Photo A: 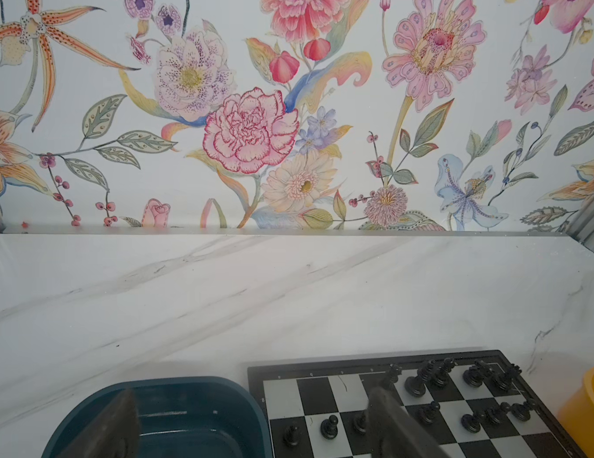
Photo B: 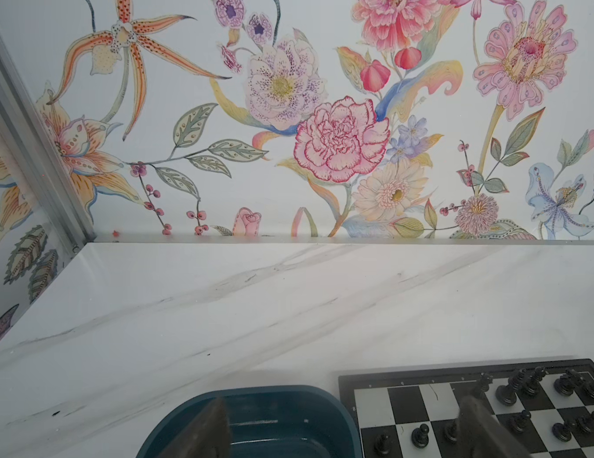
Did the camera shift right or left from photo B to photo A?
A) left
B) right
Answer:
B)
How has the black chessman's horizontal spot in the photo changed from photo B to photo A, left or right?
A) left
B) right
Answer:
A)
